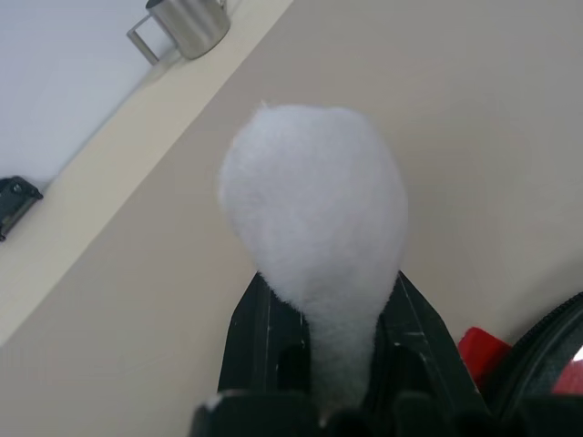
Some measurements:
The distance from the camera to the case @ column 536, row 350 is 10.9cm.
The distance from the camera to the spot at column 272, row 202 is 6.2cm.
The distance from the camera to the metal watering can @ column 186, row 19 is 40.3cm.
